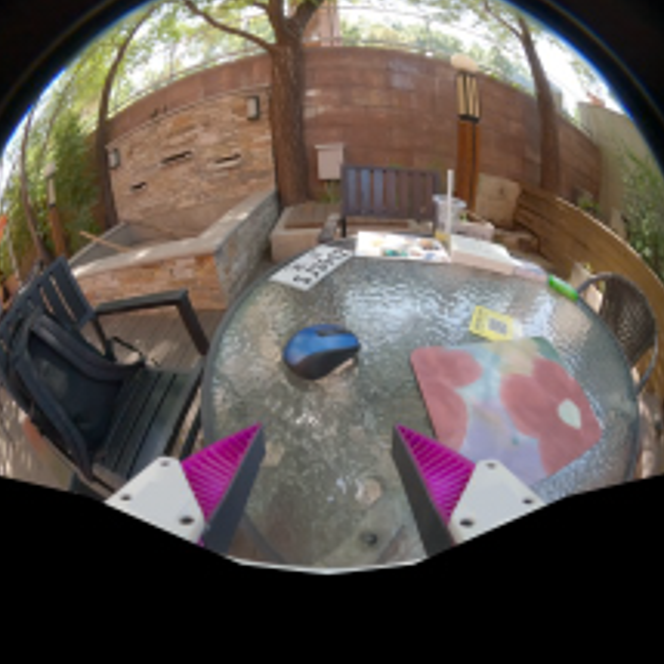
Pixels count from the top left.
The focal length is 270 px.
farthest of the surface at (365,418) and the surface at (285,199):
surface at (285,199)
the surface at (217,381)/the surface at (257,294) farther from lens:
surface at (257,294)
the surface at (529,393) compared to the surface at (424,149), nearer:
surface at (529,393)
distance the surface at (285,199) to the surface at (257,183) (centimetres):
40.8
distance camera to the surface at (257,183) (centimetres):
278.1
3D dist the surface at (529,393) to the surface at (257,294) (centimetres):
43.3
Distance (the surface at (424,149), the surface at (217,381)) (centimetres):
355.1
